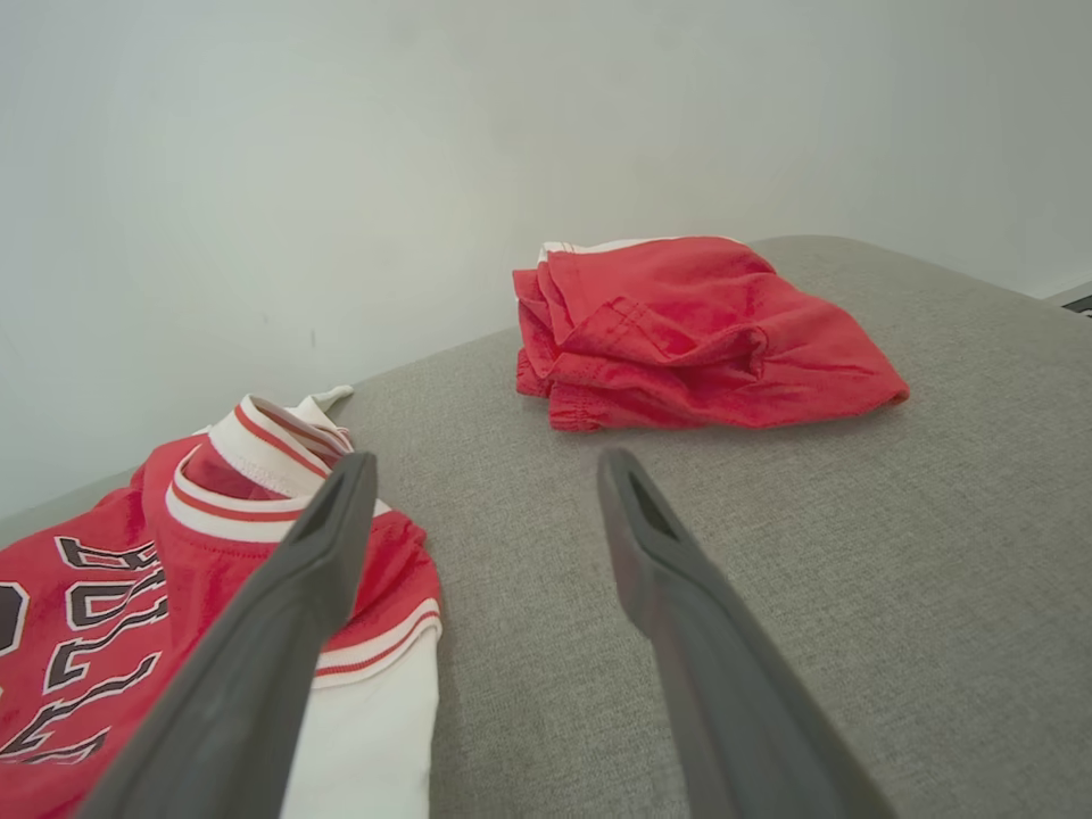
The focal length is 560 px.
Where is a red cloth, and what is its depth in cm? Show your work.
Pixel: (676, 339)
Edges: (523, 335), (863, 331)
Apparent size = √((863 − 523)² + (335 − 331)²) = 340 px
Actual size ≈ 15.1 cm
Distance = focal length × actual size ÷ apparent size = 560 × 15.1 ÷ 340 = 24.9 cm
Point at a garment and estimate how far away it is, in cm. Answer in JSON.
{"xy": [14, 669], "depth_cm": 22.4}
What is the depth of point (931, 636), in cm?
15.3
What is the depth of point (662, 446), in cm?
24.1
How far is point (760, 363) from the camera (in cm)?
22.0
